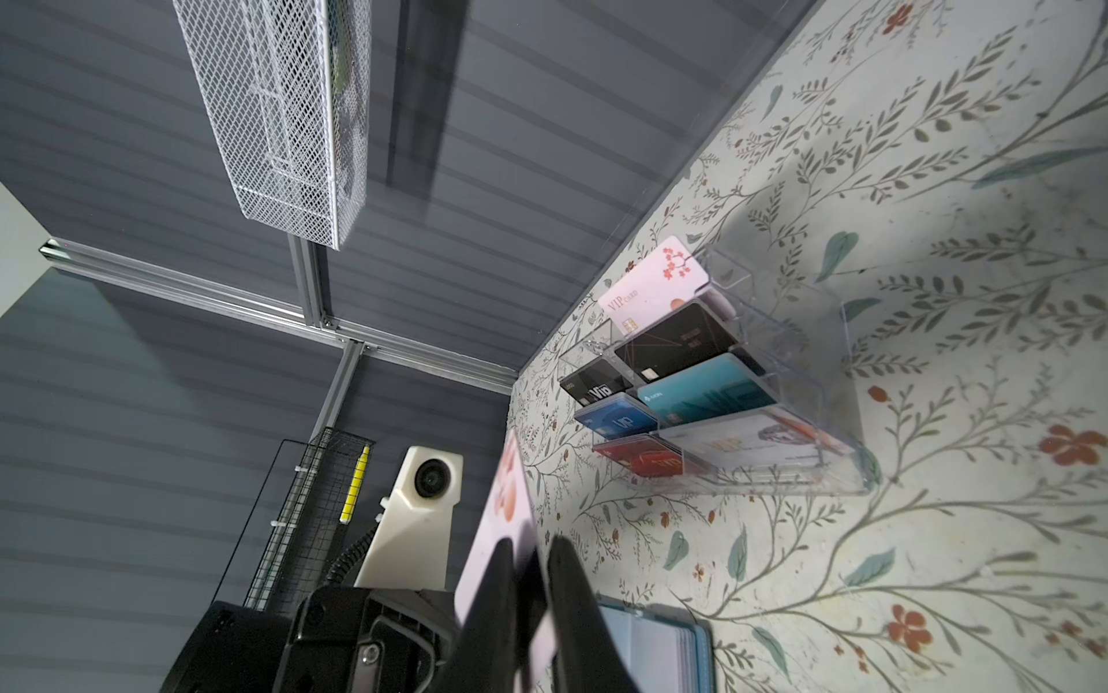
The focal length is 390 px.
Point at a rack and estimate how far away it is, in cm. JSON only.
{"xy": [786, 446], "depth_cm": 21.5}
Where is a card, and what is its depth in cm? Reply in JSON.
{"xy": [667, 278], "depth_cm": 23.1}
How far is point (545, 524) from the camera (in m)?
0.546
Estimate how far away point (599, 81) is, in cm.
41.4
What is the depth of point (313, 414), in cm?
79.3
